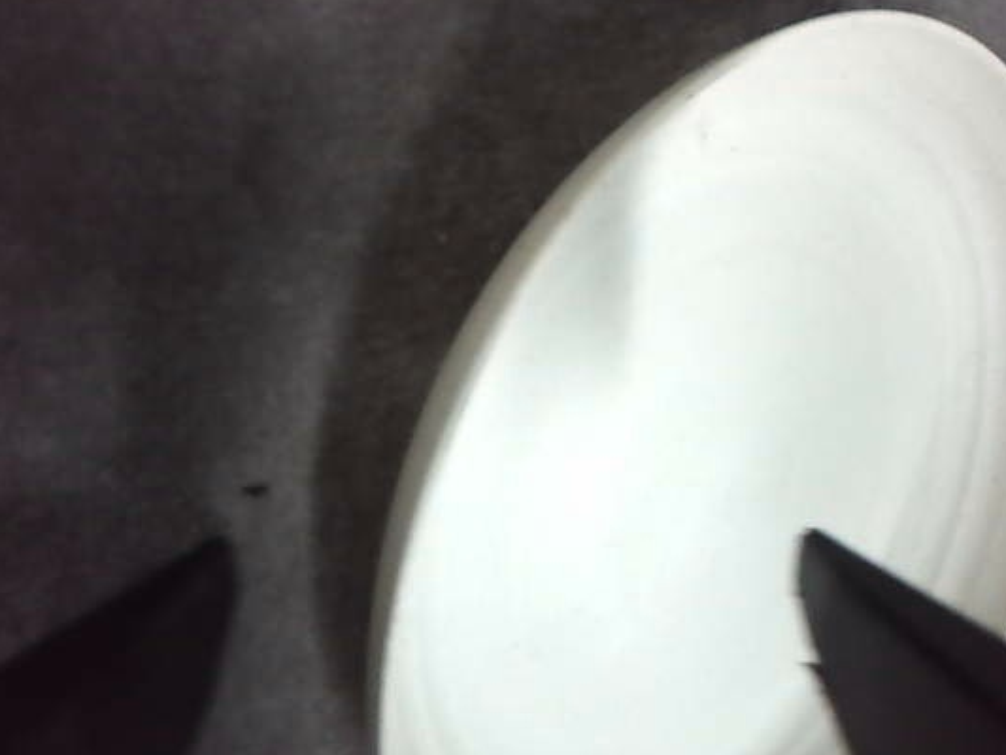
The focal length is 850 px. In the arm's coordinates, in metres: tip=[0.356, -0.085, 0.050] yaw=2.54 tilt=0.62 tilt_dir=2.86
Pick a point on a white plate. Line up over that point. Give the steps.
White plate: pixel (791, 312)
Where the gripper would land: (450, 513)
Error right in the picture ≈ 0.089 m
Error up in the picture ≈ 0.026 m
Picture right, in the arm's axes = (cos(yaw), sin(yaw)) = (cos(2.54), sin(2.54)) = (-0.824, 0.566)
Picture up, in the arm's axes = (-sin(yaw), cos(yaw)) = (-0.566, -0.824)
Move = error right * picture right + error up * picture up = 0.089 * (-0.824, 0.566) + 0.026 * (-0.566, -0.824) = (-0.088, 0.029) m
Goal = tip + move = (0.356, -0.085) + (-0.088, 0.029) = (0.268, -0.056) m
Length of the move = sqrt((-0.088)^2 + 0.029^2) = 0.093 m
Lined up to begin with (within 0.02 m)? 0.093 >= 0.02, so no
